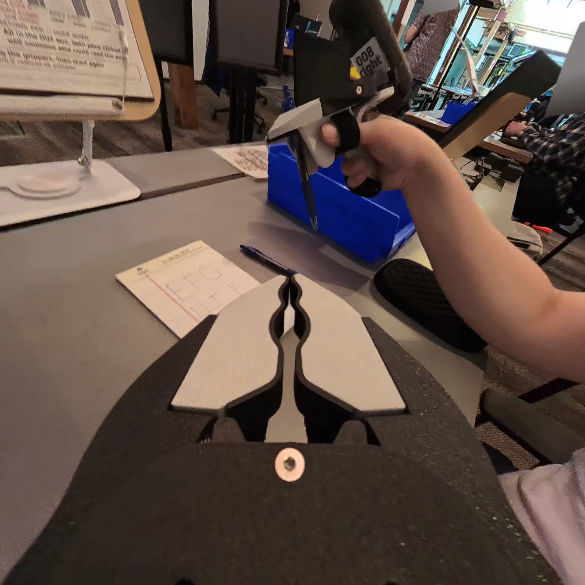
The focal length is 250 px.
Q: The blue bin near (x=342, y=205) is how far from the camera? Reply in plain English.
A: Maybe 41.7 centimeters.
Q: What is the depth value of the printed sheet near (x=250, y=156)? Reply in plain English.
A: The depth is 67.0 centimeters.
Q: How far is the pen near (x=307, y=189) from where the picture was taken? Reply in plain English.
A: 27.4 centimeters or so.
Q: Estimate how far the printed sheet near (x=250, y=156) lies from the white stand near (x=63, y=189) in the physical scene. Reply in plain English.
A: They're about 42.9 centimeters apart.
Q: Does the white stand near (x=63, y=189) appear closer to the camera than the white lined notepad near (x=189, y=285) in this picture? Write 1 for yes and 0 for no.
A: 0
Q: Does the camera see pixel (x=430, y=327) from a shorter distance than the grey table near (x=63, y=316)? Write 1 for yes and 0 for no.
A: 0
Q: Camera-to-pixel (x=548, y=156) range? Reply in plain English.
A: I'd say 141.4 centimeters.
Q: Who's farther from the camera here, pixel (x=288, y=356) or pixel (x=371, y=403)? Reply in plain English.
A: Pixel (x=288, y=356) is the more distant one.
